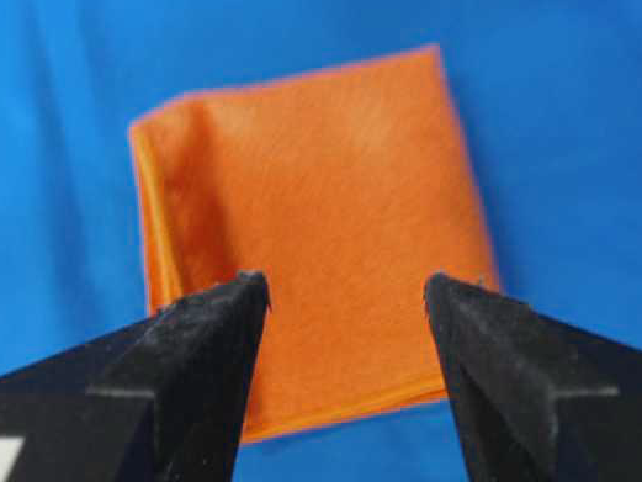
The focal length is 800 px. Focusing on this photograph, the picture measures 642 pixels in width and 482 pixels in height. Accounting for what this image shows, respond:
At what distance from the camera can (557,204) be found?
0.348 m

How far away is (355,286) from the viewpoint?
337 millimetres

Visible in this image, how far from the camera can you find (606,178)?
350mm

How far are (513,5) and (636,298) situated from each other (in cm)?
15.2

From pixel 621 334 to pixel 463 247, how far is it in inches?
2.89

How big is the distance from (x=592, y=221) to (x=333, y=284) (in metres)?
0.115

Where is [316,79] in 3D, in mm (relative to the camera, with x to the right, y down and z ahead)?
(-2, -74, 367)

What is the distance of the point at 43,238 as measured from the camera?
1.209 feet

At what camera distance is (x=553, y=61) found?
1.221ft

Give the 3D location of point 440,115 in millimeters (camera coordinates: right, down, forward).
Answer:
(53, -56, 355)

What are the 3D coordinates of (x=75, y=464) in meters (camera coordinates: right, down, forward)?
(-0.023, 0.021, 0.074)

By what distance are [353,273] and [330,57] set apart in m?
0.111

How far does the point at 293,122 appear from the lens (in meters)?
0.362

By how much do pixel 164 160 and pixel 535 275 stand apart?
170mm

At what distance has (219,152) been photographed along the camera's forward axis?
361mm

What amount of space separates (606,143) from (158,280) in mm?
207

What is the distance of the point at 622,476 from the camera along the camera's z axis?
72 mm

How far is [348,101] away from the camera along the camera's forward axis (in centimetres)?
36.2
